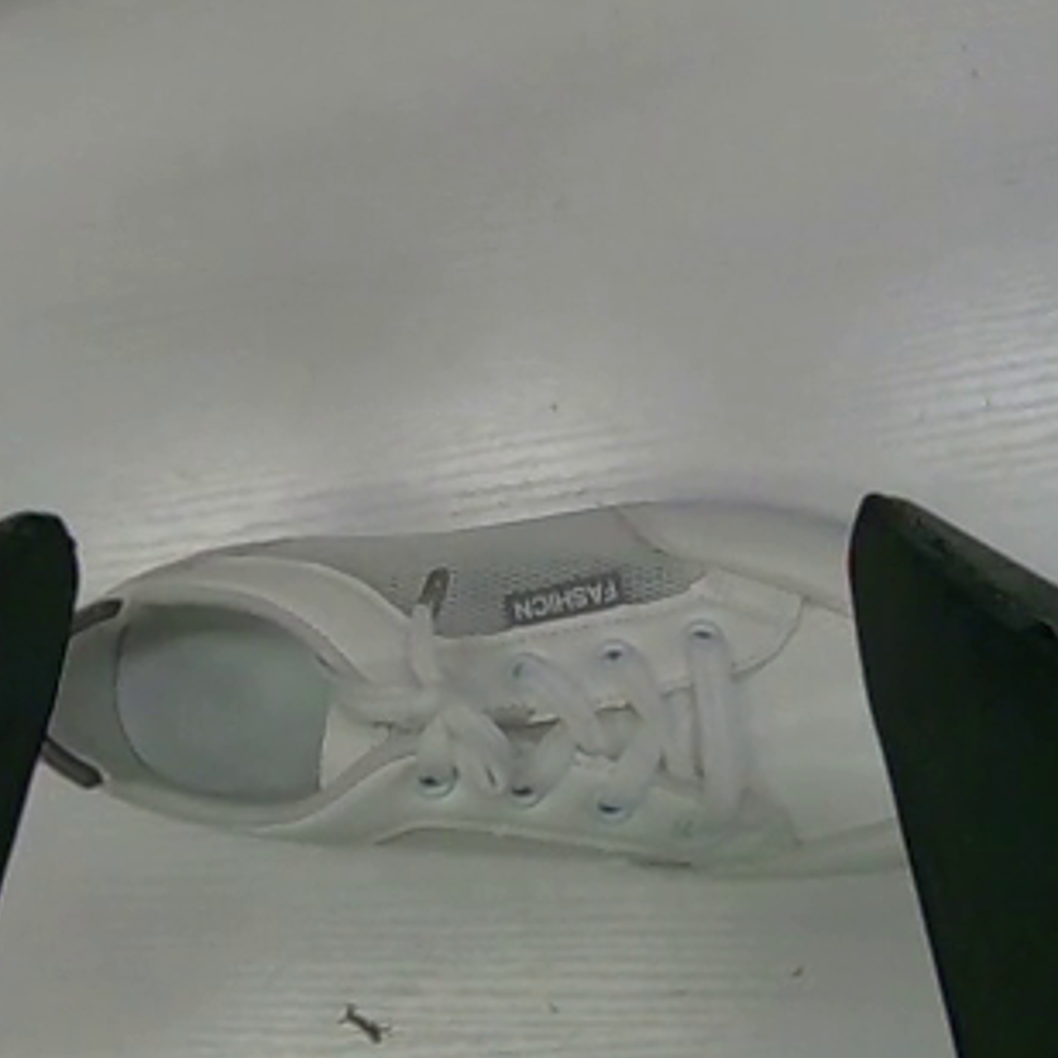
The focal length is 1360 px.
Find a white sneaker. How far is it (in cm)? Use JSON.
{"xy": [630, 681], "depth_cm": 29.5}
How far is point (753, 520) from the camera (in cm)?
32.7
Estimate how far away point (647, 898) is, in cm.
34.6
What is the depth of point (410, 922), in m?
0.359
